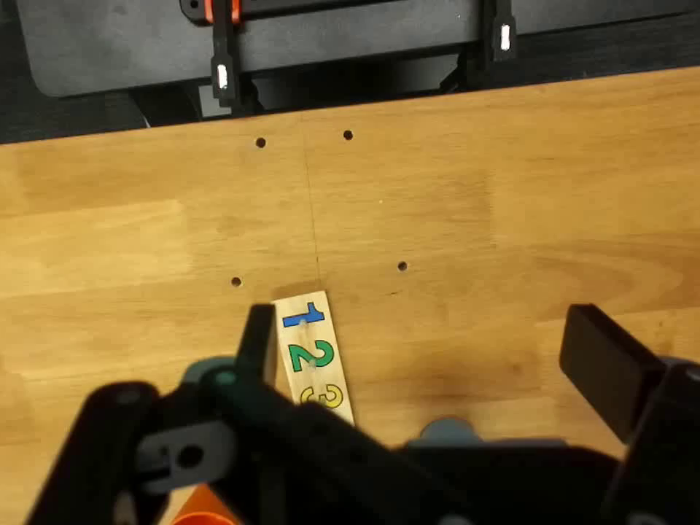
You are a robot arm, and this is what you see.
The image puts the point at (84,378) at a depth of 0.522 m.
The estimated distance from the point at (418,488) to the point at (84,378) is 0.531 m.
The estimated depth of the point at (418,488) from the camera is 0.074 m.
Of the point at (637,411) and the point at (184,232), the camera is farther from the point at (184,232).
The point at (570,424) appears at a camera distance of 0.528 m.
